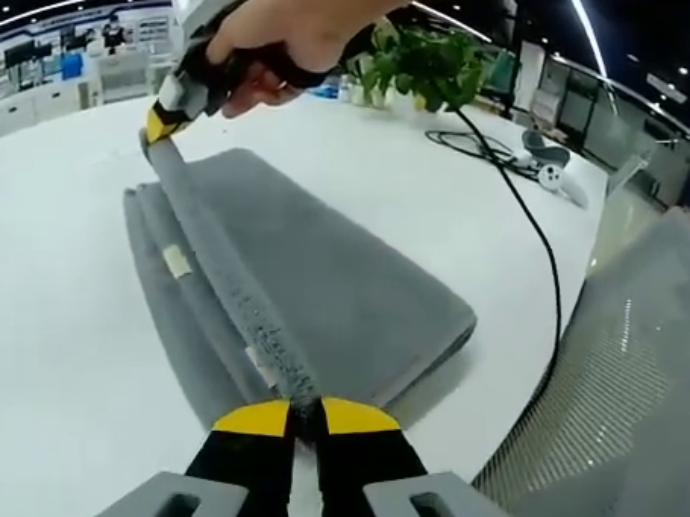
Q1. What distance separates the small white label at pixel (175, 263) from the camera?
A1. roughly 23.0 cm

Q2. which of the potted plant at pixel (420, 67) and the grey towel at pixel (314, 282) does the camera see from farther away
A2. the potted plant

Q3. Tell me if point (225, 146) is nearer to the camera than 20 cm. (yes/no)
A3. no

